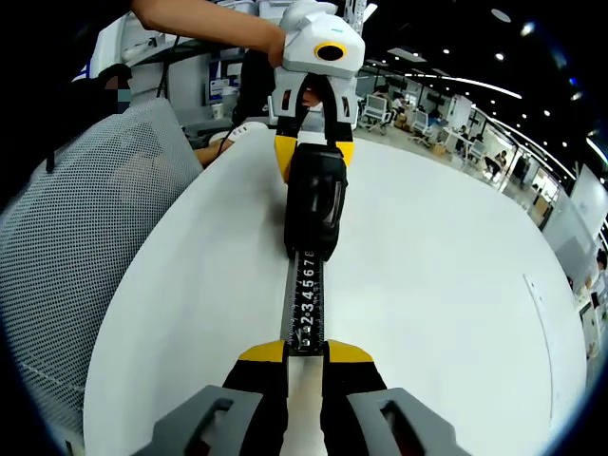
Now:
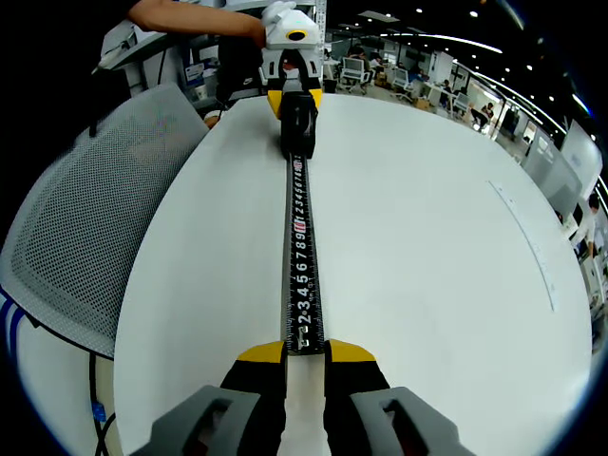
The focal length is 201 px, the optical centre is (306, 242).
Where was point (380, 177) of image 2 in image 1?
[417, 300]
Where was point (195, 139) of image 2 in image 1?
[181, 182]
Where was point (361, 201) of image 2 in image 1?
[387, 353]
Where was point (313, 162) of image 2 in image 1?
[327, 268]
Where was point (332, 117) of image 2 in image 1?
[359, 177]
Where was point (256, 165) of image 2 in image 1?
[244, 260]
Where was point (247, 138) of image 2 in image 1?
[243, 198]
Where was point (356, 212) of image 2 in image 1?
hidden
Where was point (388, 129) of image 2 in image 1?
[424, 202]
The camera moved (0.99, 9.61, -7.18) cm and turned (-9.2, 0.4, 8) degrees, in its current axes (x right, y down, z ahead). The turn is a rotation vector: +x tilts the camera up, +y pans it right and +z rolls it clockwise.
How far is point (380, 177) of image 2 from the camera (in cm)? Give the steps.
Same point in image 1: (417, 300)
Lens distortion: too large to triangulate
Depth by eye ≈ 23.7 cm
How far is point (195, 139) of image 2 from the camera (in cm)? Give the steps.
Same point in image 1: (181, 182)
Lens distortion: too large to triangulate
Depth by eye ≈ 30.8 cm
